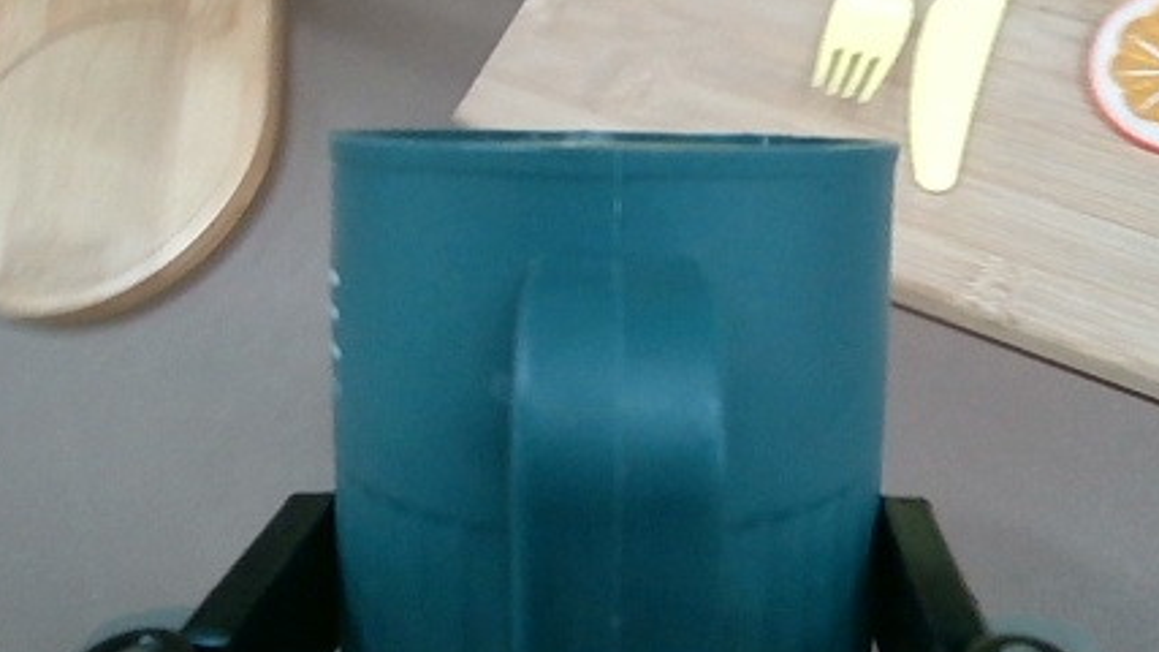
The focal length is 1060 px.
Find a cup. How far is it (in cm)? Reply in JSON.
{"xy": [614, 340], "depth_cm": 10.0}
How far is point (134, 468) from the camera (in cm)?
33.5
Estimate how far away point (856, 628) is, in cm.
13.5
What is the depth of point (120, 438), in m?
0.34
